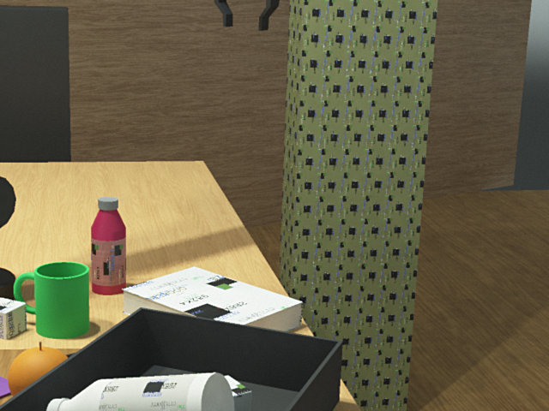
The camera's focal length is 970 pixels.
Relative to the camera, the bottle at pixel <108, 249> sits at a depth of five feet.
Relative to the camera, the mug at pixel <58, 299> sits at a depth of four feet.
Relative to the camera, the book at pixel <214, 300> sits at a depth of four feet.
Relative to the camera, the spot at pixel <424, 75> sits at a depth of nine feet.
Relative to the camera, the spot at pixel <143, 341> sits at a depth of four feet.
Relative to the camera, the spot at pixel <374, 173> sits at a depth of nine feet.
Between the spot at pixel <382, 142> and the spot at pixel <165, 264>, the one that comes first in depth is the spot at pixel <165, 264>.
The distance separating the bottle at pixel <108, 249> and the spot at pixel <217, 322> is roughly one foot.
